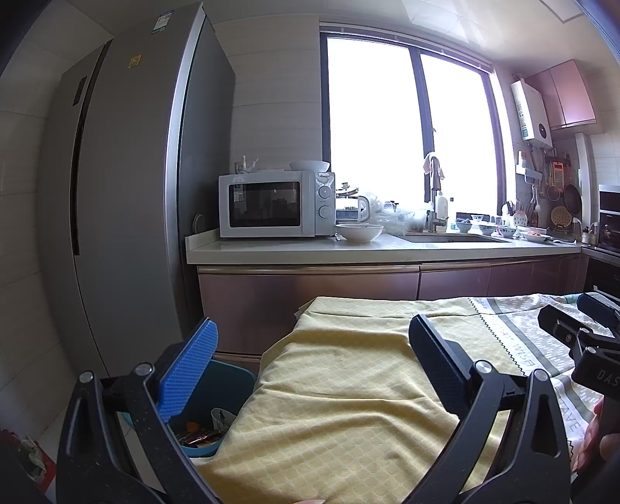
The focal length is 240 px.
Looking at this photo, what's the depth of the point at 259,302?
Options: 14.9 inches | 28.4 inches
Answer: 28.4 inches
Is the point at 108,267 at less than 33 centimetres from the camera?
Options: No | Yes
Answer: No
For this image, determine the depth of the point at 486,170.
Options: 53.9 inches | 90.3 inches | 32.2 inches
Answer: 53.9 inches
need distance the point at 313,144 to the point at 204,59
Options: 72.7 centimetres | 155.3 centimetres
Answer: 72.7 centimetres
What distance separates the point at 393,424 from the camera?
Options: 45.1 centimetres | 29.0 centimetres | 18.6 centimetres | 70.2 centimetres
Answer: 18.6 centimetres
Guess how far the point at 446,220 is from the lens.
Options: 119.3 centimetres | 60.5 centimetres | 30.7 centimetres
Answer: 119.3 centimetres
